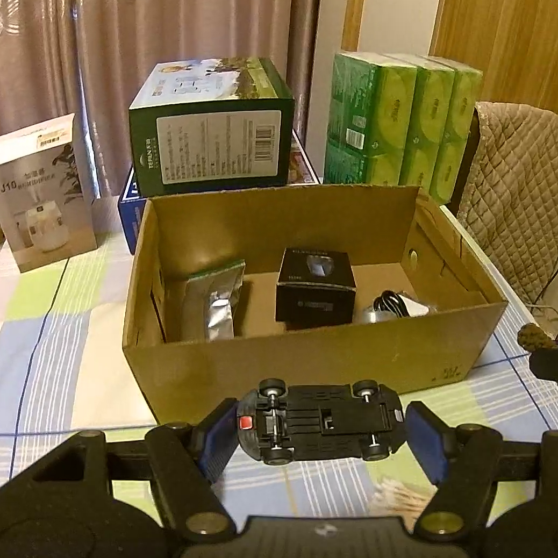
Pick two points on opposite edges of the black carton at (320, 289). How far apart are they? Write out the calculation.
True span ≈ 7.8 cm
Edges: (275, 288), (356, 290)
Span in pixels = sqrt((356 - 275)^2 + (290 - 288)^2) = 81 px
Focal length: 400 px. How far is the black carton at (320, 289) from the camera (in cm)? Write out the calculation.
Depth = focal length * true span / span in pixels = 400 * 7.8 / 81 = 38.5 cm
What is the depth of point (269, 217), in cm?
46.0
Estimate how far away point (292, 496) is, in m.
0.329
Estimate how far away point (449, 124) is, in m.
0.572
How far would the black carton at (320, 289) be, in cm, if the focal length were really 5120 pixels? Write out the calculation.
Depth = focal length * true span / span in pixels = 5120 * 7.8 / 81 = 493.0 cm
